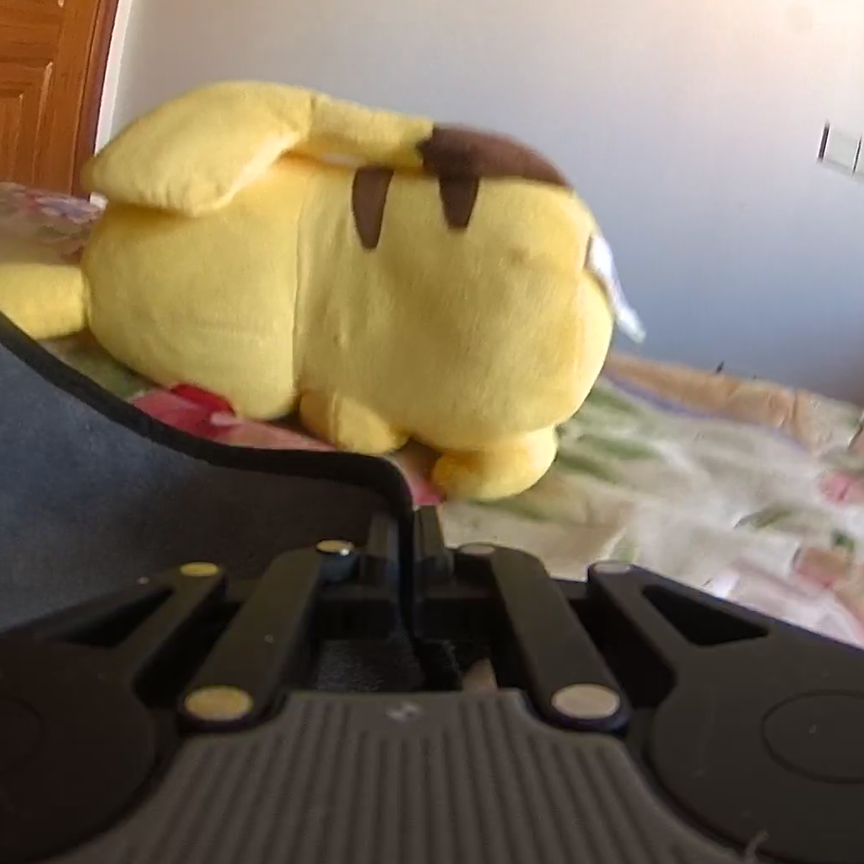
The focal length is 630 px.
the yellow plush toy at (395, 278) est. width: 8.3 inches
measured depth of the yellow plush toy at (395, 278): 14.2 inches
